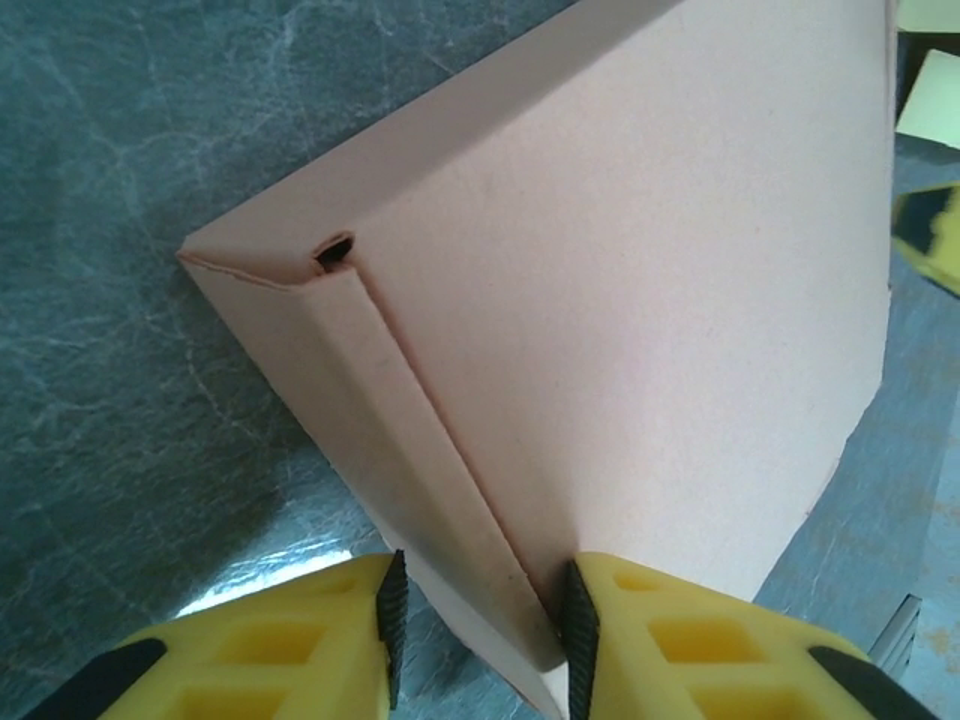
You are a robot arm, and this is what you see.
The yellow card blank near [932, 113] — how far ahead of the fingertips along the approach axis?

23.4 cm

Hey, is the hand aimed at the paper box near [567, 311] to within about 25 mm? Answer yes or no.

No

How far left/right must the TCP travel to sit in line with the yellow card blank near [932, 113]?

Right by 21.2 cm

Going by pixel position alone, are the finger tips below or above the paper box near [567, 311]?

Below

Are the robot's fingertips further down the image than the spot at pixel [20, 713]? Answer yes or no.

No

